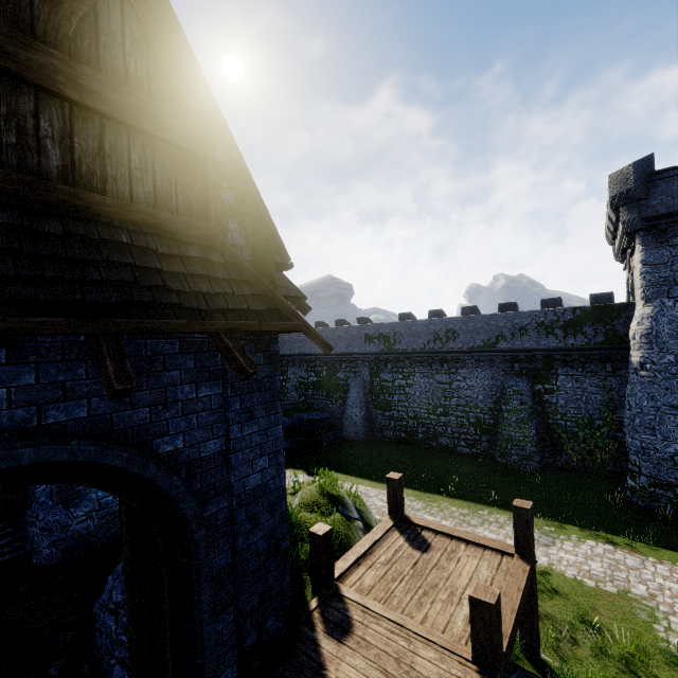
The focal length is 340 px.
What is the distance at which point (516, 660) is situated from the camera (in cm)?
680

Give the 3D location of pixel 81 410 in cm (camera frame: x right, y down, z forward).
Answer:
(-246, 68, 323)

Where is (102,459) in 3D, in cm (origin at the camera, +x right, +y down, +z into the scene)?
(-218, 111, 312)

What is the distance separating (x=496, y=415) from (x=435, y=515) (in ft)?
35.3

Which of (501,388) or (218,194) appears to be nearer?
(218,194)

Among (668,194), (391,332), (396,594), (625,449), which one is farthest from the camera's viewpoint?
(391,332)

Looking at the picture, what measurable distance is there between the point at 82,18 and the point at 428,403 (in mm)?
27334

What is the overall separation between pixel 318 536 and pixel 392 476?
309 centimetres

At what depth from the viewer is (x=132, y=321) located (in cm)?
287

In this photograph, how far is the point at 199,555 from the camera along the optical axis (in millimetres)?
3824

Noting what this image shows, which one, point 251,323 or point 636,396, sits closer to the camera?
point 251,323

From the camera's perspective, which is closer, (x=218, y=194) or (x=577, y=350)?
(x=218, y=194)

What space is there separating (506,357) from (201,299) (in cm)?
2391

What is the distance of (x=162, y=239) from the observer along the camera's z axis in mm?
3793

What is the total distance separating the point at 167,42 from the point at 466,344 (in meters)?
24.2

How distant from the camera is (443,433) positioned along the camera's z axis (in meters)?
26.8

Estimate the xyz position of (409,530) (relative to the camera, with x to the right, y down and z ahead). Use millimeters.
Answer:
(1726, 4684, 8305)

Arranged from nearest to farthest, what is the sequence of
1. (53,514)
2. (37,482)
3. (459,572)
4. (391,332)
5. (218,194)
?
(37,482) → (218,194) → (459,572) → (53,514) → (391,332)

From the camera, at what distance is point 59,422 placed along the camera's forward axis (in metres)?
3.10

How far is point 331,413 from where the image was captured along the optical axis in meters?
33.7

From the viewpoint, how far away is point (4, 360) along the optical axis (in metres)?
2.83

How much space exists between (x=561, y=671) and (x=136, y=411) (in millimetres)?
8705

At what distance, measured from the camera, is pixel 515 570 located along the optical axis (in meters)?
6.59
